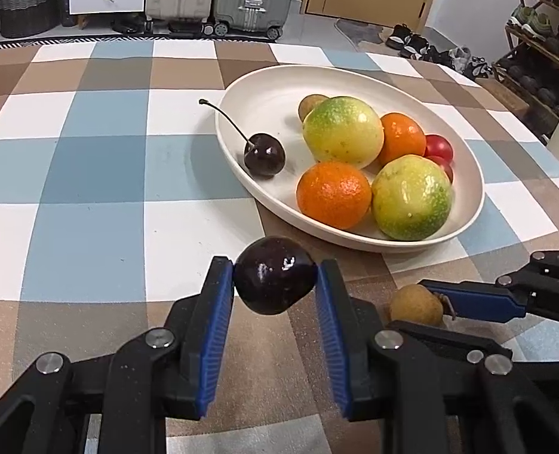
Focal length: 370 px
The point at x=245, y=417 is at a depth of 159 mm.
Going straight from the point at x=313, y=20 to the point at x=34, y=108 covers 2345 mm.
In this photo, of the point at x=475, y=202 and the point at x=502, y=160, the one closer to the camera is the point at x=475, y=202.
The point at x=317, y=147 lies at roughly 262 mm from the camera.
